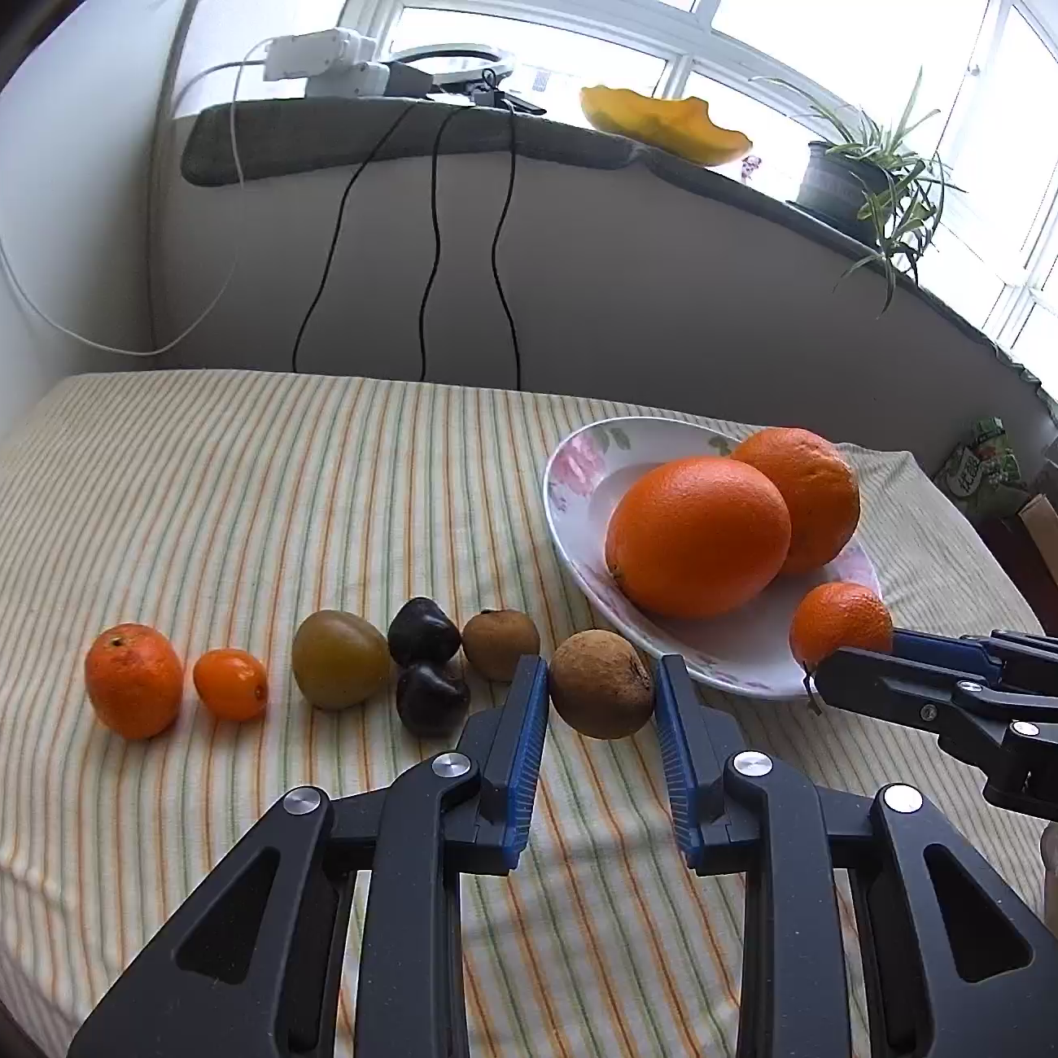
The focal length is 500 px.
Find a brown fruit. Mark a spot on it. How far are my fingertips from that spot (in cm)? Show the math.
Where the fingertips would meet: pixel (600, 670), depth: about 13.1 cm
Brown fruit: pixel (601, 684), depth: about 11.1 cm
Ahead = object depth - fingertip depth = 11.1 - 13.1 = -2.0 cm
Right of the fingertips: about 0.0 cm
Down from the fingertips: about -0.2 cm
Total distance = sqrt(ahead^2 + right^2 + down^2) = sqrt((-2.0)^2 + 0.0^2 + (-0.2)^2) = 2.0 cm
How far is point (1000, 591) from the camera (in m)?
0.337
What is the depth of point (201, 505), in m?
0.181
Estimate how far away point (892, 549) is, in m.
0.336
